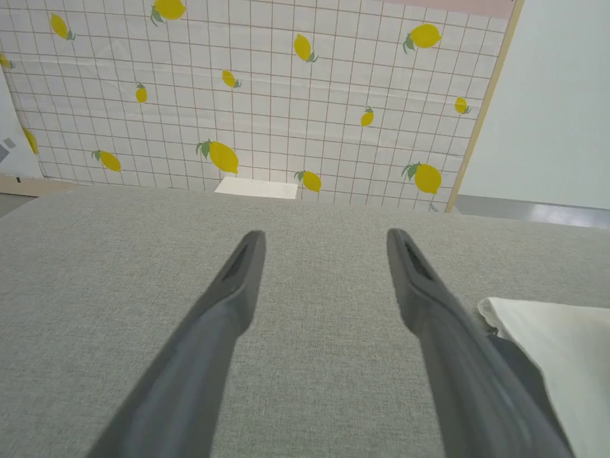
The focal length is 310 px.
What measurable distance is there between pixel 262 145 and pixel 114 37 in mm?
439

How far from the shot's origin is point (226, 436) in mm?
174

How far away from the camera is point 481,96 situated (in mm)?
767

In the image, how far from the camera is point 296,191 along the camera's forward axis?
905 millimetres

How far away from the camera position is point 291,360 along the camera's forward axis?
214mm

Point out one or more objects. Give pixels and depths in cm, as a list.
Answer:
- gridded wall panel [264, 95]: 80.2 cm

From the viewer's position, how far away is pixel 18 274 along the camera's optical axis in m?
0.271

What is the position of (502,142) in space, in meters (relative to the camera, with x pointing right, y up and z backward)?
(0.651, 0.286, -0.993)

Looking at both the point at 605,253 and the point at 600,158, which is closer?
the point at 605,253

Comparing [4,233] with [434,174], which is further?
[434,174]

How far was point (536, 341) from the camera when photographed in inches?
9.02

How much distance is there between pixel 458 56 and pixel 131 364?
869 millimetres

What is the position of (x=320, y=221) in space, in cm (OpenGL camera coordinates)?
(1.8, 1.0, -37.3)

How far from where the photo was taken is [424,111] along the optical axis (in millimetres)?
798

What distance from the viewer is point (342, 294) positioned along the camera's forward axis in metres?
0.268

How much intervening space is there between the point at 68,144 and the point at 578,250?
1.196 m

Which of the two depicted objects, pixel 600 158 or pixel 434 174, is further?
pixel 600 158

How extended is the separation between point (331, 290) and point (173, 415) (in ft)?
0.715
